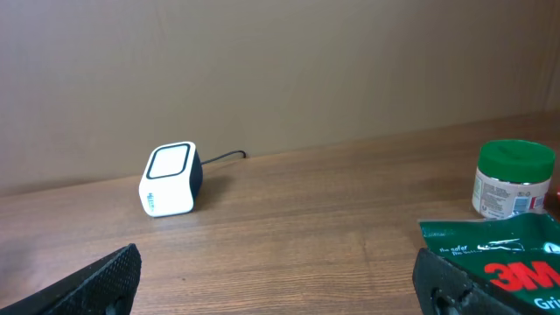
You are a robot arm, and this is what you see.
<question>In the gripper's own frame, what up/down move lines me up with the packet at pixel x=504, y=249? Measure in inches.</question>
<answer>Down by 5.4in.</answer>
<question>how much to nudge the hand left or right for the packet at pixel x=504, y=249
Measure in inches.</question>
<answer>Right by 9.2in.</answer>
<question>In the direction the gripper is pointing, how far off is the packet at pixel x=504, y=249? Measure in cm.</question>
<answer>15.5cm.</answer>
